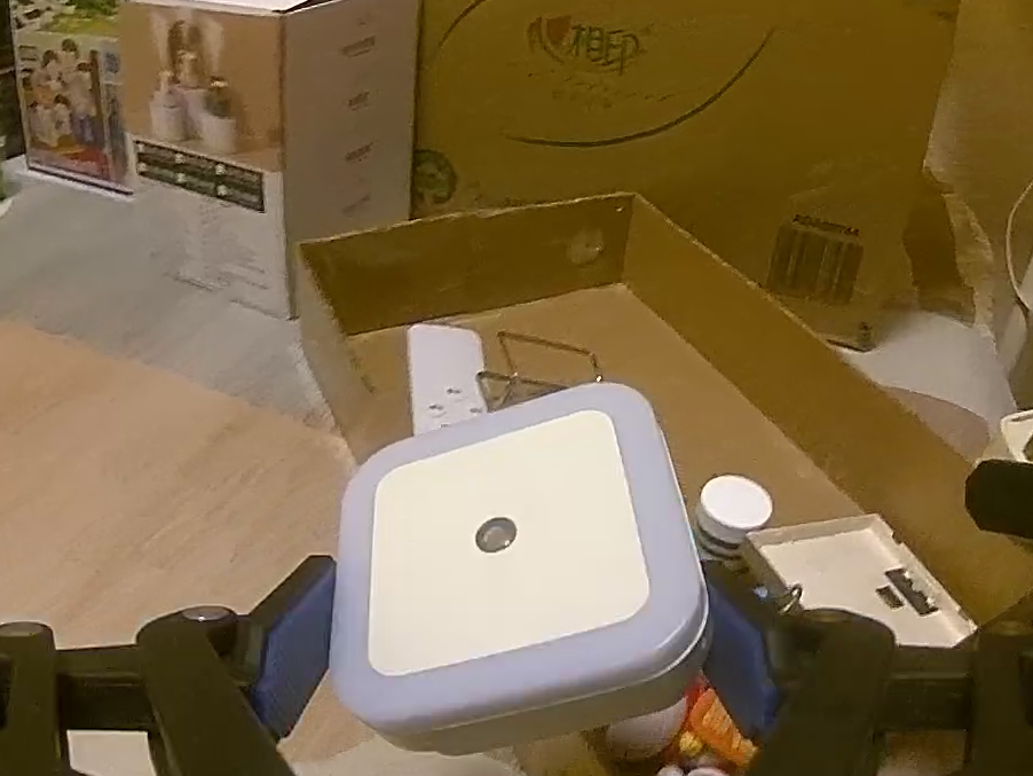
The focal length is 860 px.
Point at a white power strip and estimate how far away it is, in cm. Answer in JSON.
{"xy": [442, 382], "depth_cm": 41.2}
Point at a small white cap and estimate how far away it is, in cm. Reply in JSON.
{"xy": [734, 502], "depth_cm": 34.1}
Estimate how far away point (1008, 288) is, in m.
0.915
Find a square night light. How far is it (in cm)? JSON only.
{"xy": [514, 565], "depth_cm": 13.2}
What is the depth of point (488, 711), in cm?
11.8
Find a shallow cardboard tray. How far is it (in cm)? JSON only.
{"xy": [783, 342], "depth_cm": 41.5}
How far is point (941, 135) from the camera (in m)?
0.987
